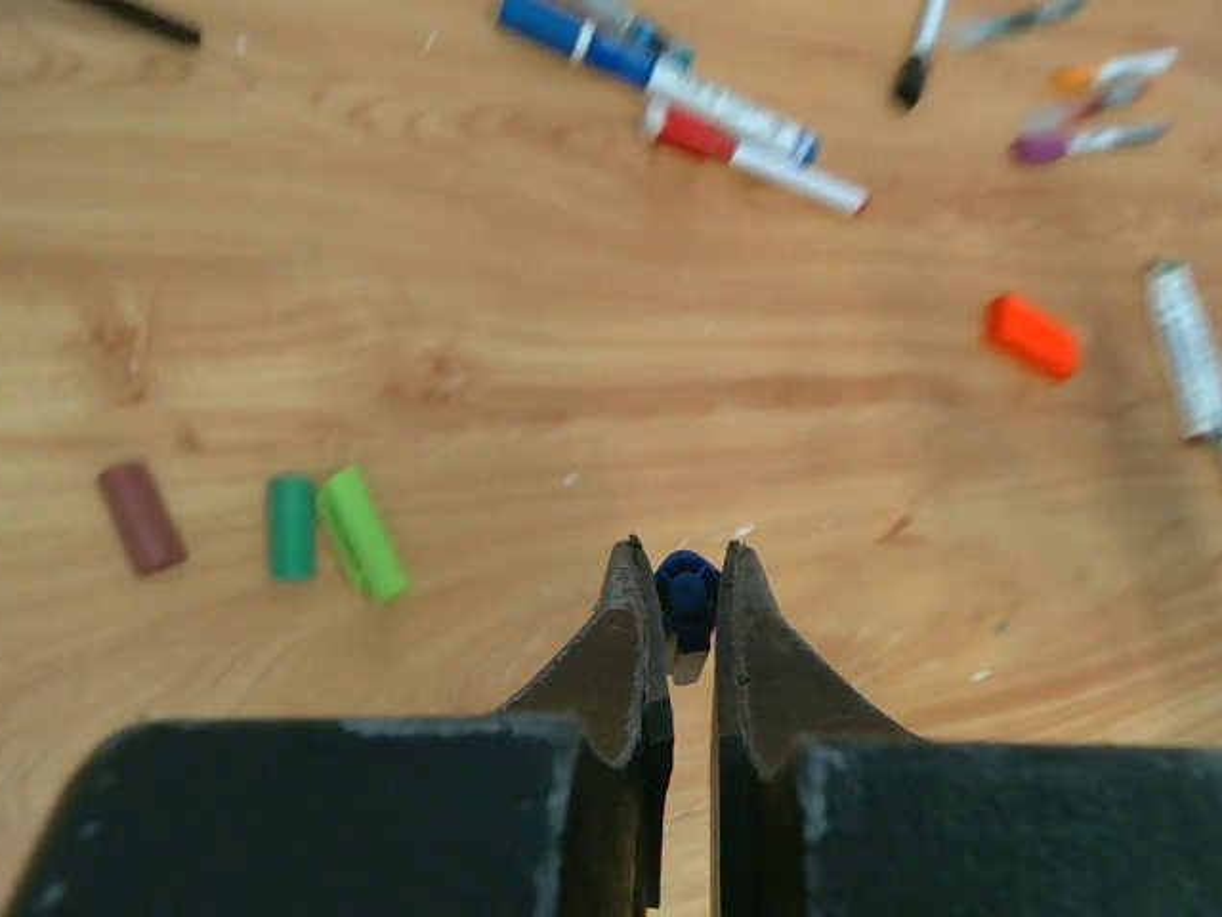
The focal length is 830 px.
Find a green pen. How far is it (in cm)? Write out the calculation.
Pixel: (348, 514)
Endpoints: (332, 476), (386, 600)
Apparent size = √((386 - 332)² + (600 - 476)²) = 135 px
Real size ≈ 4.1 cm
Distance from the camera = focal length · real size / apparent size = 830 · 4.1 / 135 = 25.2 cm
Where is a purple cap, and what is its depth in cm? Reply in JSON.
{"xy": [1041, 148], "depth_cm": 45.1}
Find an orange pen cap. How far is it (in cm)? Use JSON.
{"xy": [1024, 329], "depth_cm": 39.9}
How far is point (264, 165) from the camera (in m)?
0.271
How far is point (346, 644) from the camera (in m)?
0.246
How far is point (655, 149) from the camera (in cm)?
34.3
